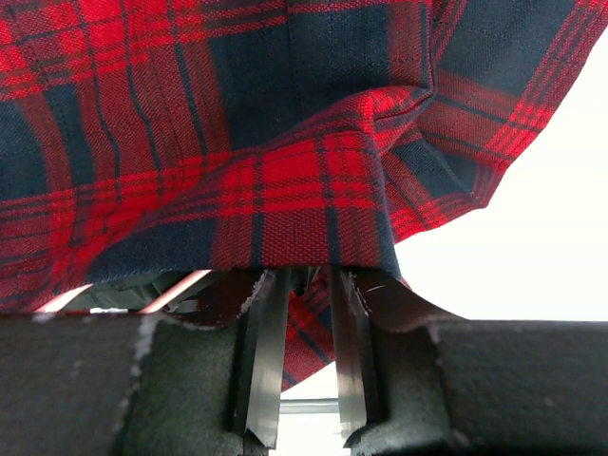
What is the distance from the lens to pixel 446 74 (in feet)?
0.587

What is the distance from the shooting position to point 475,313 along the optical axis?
0.845 ft

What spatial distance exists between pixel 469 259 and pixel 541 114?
102 millimetres

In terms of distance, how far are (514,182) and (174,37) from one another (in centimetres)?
20.9

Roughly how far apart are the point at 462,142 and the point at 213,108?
131 mm

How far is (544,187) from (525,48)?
97 millimetres

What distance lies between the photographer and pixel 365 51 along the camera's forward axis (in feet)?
0.563

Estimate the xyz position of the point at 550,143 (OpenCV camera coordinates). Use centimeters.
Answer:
(14.8, -4.3, 22.1)

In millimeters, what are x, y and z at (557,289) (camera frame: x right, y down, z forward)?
(173, 50, 249)

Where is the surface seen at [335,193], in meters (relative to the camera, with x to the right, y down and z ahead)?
(0.012, -0.009, 0.135)

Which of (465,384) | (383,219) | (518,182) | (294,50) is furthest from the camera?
(518,182)

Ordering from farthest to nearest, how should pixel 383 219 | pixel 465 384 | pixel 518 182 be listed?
pixel 518 182 → pixel 383 219 → pixel 465 384

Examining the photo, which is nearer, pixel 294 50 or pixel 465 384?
pixel 465 384

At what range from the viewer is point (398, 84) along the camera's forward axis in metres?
0.177

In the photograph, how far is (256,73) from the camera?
7.21 inches

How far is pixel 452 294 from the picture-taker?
0.254 m

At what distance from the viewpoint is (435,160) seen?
18.4 cm

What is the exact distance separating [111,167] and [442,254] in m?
0.209

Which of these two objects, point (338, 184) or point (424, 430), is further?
point (338, 184)

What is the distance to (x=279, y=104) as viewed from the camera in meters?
0.181

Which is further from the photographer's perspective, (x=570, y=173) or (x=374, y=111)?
(x=570, y=173)

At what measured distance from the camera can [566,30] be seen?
0.164m

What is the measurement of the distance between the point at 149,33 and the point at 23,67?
57 mm
